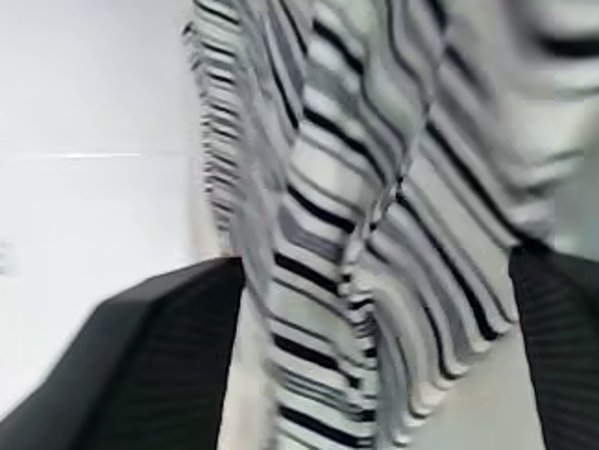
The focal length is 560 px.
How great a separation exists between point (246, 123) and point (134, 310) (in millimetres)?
136

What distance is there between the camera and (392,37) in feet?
0.367

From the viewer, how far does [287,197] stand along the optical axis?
0.142m

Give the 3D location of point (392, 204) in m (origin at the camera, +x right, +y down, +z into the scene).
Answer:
(0.019, -0.004, 0.112)

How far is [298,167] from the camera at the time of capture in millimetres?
137

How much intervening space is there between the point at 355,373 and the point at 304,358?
0.016 metres

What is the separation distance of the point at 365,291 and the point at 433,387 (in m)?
0.026

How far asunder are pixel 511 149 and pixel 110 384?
0.217 feet

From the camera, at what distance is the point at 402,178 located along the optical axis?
110mm

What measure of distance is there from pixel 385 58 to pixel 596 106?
0.153ft

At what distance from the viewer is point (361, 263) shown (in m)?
0.127

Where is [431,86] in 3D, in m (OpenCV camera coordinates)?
(0.024, -0.025, 0.101)

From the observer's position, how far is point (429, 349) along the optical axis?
0.116 meters

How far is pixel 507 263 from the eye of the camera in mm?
93

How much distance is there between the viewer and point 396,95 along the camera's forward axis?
4.44 inches

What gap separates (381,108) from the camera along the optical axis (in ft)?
0.386

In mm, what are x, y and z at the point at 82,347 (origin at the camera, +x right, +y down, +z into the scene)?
(-25, 14, 66)

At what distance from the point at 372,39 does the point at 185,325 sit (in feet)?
0.237
